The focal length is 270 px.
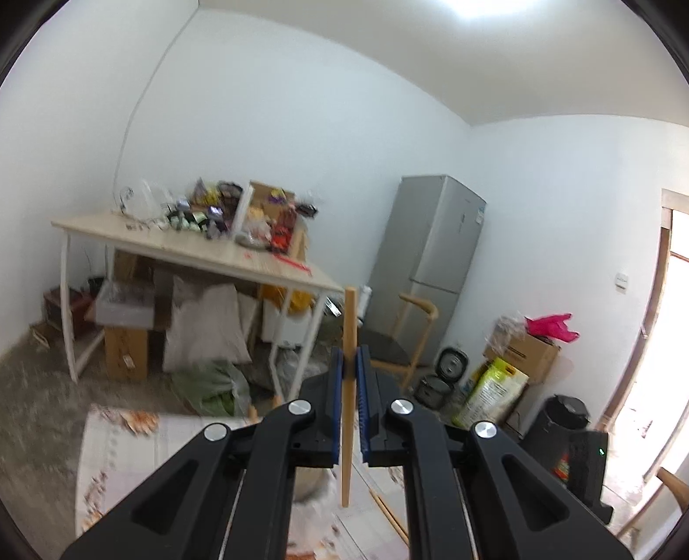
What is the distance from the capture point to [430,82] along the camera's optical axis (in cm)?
209.8

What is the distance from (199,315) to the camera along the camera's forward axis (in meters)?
1.260

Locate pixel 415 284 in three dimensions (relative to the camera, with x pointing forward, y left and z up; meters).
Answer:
(2.022, -0.542, -0.033)

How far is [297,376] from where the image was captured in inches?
42.85

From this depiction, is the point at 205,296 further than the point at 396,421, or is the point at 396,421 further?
the point at 205,296

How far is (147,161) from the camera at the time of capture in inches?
61.95

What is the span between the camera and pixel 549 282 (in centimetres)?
158.3

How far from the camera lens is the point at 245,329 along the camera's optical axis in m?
1.499

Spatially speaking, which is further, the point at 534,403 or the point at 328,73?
the point at 328,73

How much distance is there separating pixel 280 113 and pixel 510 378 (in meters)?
2.589

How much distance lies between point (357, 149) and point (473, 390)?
2146 mm

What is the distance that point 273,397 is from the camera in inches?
51.83

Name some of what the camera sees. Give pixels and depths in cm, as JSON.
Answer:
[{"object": "grey fridge", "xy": [428, 268], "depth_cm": 203.9}, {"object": "wooden chopstick", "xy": [348, 390], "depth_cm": 11.4}]

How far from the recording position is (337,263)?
239.5 cm

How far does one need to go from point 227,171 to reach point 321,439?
7.239 feet

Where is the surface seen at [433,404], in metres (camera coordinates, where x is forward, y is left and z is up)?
(1.629, -0.607, -0.841)

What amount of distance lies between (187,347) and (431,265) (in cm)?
178.4

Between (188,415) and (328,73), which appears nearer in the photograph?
(188,415)
